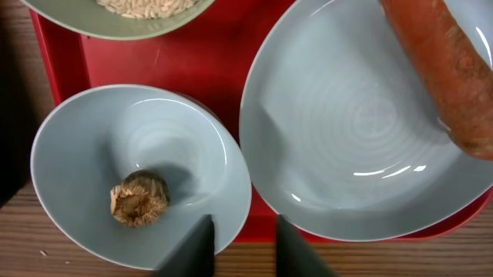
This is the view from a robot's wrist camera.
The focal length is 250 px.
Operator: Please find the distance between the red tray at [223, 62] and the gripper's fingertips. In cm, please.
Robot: 10.3 cm
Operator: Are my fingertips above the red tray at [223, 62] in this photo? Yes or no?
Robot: no
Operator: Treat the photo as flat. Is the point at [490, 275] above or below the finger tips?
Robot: below
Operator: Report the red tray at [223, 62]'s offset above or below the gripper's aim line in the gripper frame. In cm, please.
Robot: up 4.7 cm
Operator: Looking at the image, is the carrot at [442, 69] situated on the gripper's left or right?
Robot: right
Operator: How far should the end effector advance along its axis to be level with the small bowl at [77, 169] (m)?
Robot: 0.053 m
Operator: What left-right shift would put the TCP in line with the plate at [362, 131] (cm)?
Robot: right 8.1 cm
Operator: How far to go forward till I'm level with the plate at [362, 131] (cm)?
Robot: 8.7 cm
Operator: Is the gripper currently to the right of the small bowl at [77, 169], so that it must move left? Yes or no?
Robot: yes
